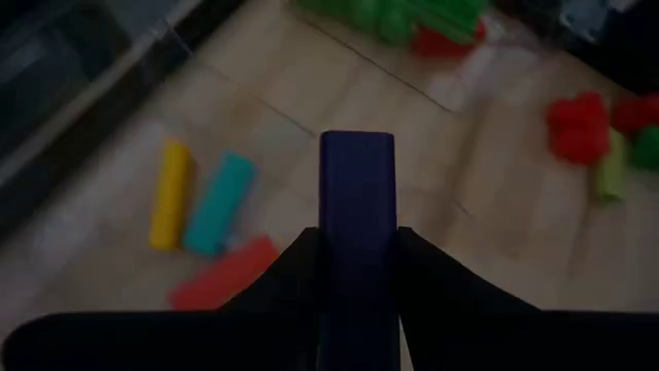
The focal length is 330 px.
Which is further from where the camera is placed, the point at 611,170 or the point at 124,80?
the point at 611,170

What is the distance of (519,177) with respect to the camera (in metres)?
0.312

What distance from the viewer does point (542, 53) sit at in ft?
1.209

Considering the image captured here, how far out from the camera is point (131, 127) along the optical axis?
0.842 feet

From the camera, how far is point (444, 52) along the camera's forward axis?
0.333 meters

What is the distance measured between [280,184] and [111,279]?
133 mm

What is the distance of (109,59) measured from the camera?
0.251 metres

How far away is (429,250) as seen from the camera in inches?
3.43

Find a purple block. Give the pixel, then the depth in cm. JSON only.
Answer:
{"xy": [356, 196], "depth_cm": 9.9}

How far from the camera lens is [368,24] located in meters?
0.320

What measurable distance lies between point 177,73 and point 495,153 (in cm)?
29.4

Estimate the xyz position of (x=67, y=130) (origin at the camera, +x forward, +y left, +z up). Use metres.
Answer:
(0.230, 0.184, 0.041)

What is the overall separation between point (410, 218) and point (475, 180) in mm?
76

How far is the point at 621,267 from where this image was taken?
303mm

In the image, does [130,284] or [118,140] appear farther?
[118,140]

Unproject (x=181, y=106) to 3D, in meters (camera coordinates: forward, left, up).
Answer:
(0.269, 0.122, 0.066)

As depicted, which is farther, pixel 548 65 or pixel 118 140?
pixel 548 65

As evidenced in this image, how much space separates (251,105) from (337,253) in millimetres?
218
